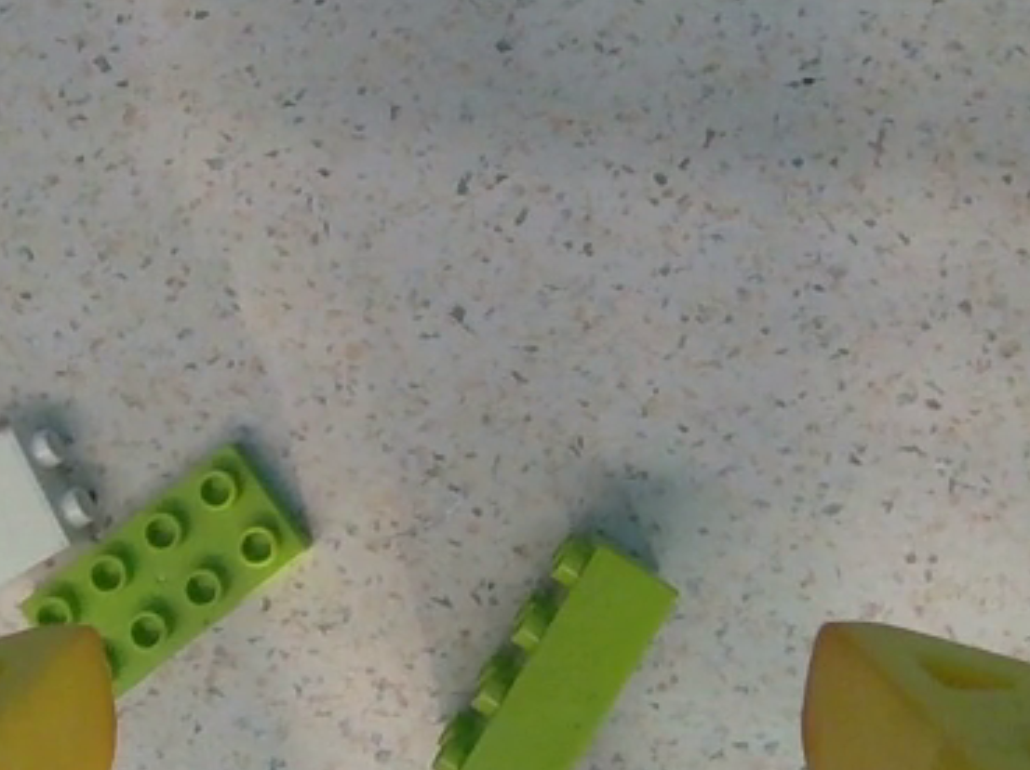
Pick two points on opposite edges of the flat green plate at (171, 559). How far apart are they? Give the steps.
True span ≈ 3.2 cm
Edges: (127, 519), (211, 626)
Apparent span = √((211 - 127)² + (626 - 519)²) = 136 px
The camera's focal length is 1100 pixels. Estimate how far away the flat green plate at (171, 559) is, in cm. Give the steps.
Depth = focal length · true span / apparent span = 1100 · 3.2 / 136 = 25.9 cm
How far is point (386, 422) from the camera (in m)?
0.264
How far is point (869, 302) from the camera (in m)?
0.259
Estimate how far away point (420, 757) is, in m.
0.255
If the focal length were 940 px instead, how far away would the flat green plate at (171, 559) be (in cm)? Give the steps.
Depth = focal length · true span / apparent span = 940 · 3.2 / 136 = 22.1 cm
